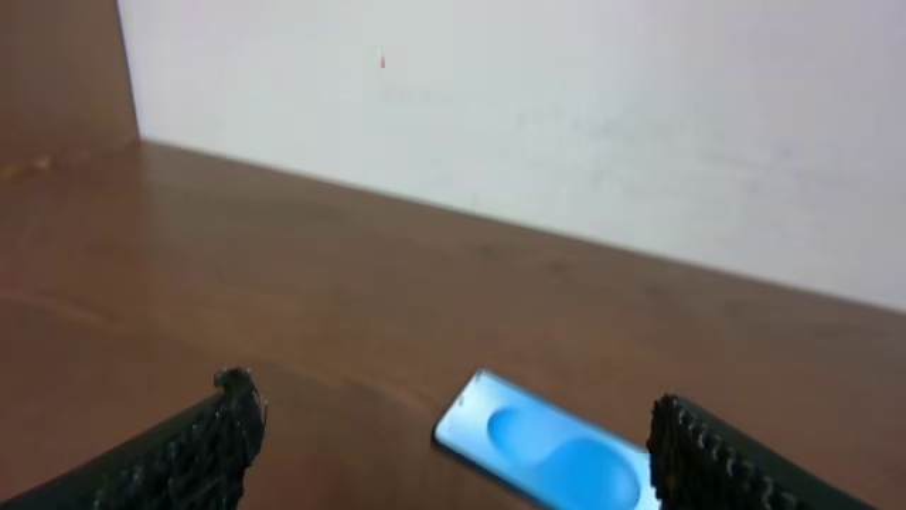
I need the approach-axis distance from the fingertips to the phone at (x=558, y=459). Reply in plain English. 13.7 cm or so.
The phone at (x=558, y=459): left or right of the hand? Reply in plain English. For the phone at (x=558, y=459), it's right.
In the gripper's own coordinates, how far up or down is the phone at (x=558, y=459) from its approach axis? Reply in plain English. Estimate: 17.6 cm down.
